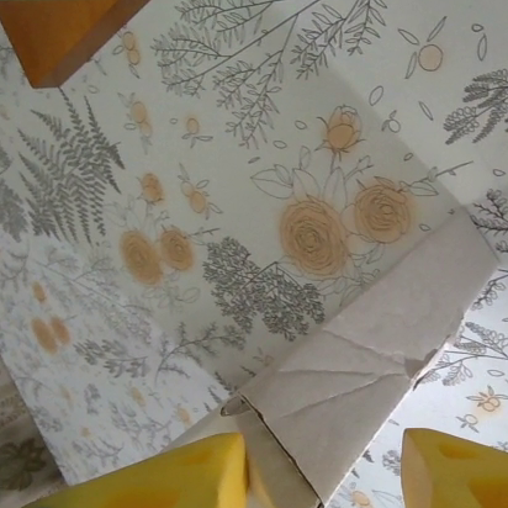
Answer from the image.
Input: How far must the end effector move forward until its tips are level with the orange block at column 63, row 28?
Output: 21.7 cm.
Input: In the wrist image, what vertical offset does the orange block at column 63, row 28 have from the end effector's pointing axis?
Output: 8.1 cm up.
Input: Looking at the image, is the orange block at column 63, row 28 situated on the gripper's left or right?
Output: Left.
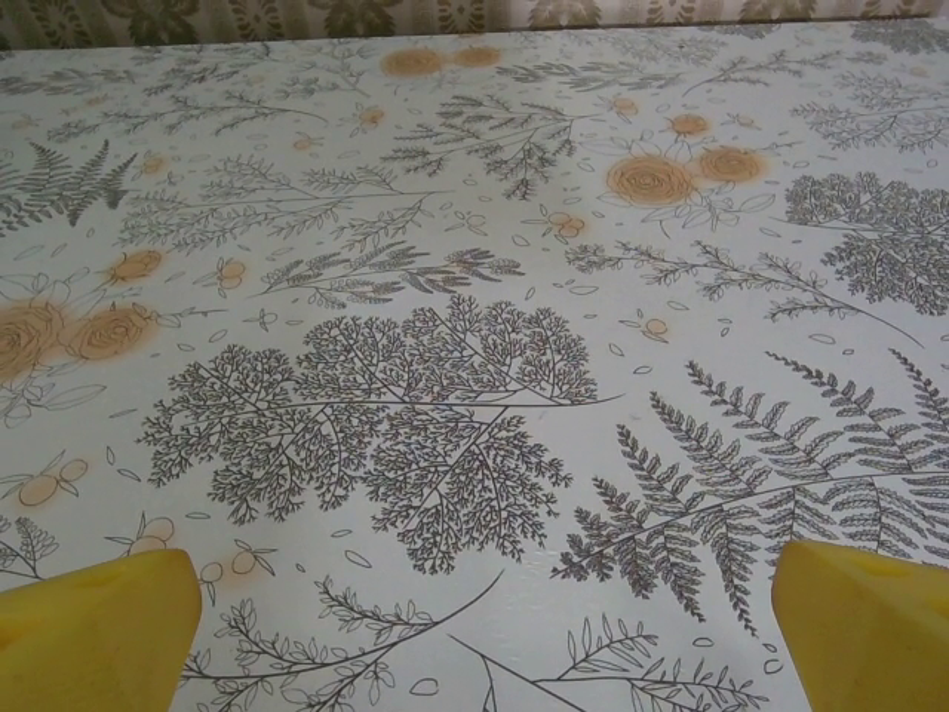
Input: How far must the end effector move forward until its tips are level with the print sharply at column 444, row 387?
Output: 11.0 cm.
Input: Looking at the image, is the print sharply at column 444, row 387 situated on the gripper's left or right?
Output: Left.
